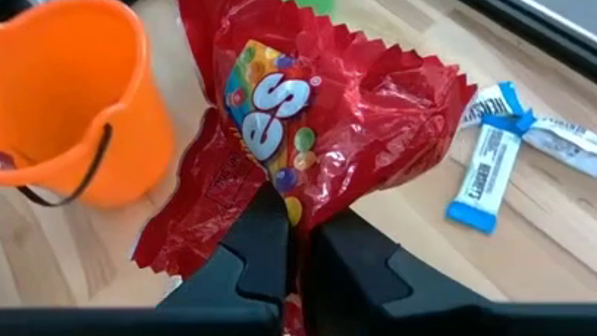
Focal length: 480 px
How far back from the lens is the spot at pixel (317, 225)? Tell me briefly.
Depth: 87 mm.
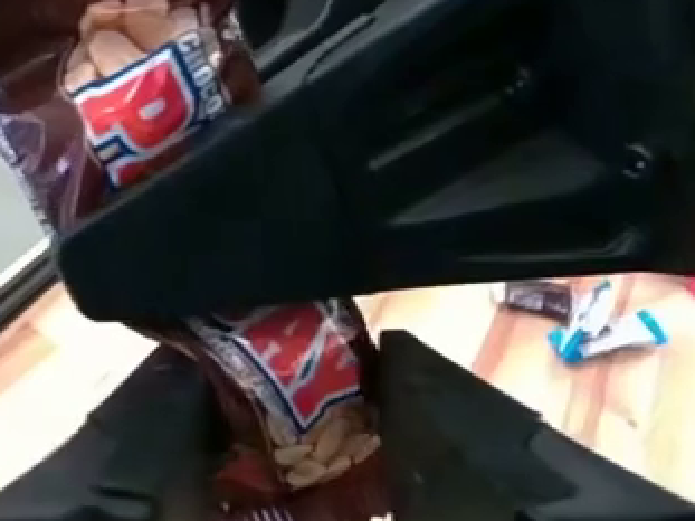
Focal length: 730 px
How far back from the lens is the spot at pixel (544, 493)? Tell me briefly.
Depth: 66 mm.
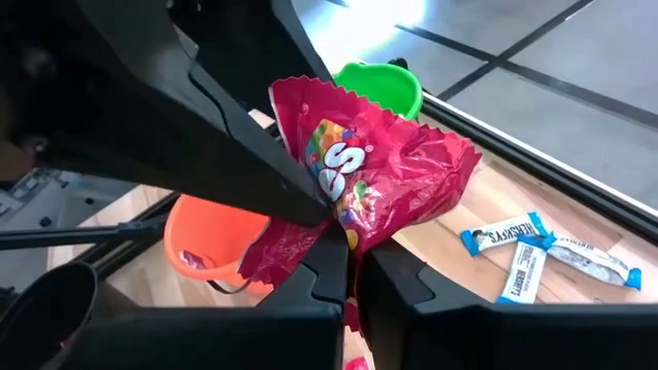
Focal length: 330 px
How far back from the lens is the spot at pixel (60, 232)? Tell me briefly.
Depth: 502 mm.
